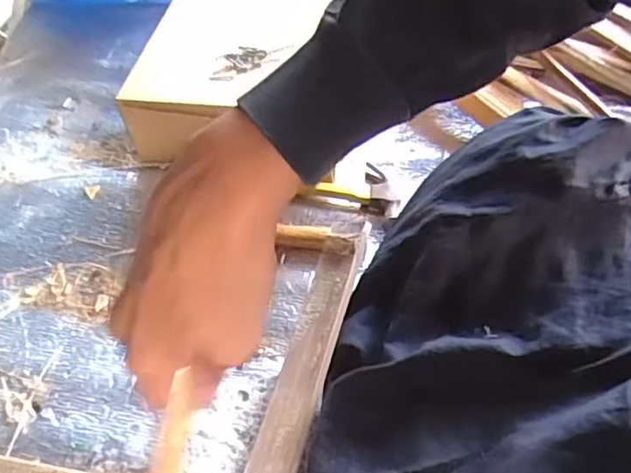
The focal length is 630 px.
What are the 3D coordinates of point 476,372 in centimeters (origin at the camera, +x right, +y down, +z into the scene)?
(10.9, 9.3, 42.8)

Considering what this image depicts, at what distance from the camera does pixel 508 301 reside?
17.97 inches

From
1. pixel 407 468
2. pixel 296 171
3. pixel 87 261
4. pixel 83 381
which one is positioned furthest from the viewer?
pixel 87 261

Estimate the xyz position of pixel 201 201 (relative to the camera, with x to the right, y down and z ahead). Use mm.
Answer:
(-52, -16, 281)

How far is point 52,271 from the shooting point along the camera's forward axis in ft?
2.260

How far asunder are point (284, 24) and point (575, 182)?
0.484 metres

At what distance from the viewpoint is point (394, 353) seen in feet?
1.538

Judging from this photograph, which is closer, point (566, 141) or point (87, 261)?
point (566, 141)

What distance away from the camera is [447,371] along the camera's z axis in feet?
1.416

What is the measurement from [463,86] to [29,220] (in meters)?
0.599

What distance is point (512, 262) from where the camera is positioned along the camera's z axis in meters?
0.468

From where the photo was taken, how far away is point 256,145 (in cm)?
28.0

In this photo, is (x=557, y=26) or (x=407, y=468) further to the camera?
(x=407, y=468)

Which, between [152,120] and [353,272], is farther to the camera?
[152,120]

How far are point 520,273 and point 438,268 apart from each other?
6.0 centimetres

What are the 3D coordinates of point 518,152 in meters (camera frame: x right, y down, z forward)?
(0.160, -0.067, 0.501)

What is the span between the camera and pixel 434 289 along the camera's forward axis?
1.562 ft

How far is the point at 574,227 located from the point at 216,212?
297mm

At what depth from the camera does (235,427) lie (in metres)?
0.477

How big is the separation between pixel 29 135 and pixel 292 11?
1.276 feet

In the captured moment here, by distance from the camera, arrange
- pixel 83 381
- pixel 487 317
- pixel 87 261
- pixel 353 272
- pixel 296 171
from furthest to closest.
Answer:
pixel 87 261 → pixel 83 381 → pixel 353 272 → pixel 487 317 → pixel 296 171

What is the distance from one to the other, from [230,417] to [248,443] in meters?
0.026

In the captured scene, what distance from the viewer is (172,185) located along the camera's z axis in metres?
0.289
